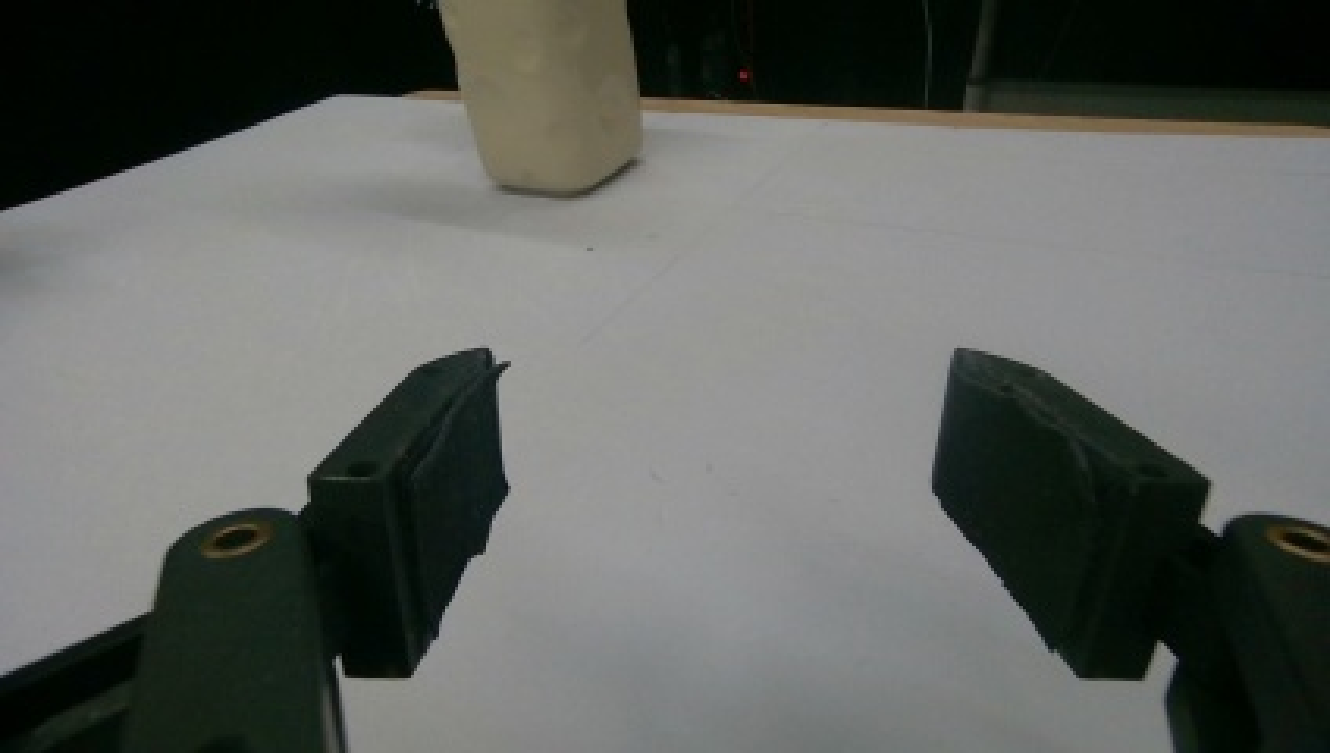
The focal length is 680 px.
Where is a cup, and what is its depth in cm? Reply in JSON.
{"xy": [544, 92], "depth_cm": 34.4}
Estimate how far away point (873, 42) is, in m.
1.57
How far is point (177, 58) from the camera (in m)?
0.82
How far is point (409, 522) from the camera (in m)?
0.07
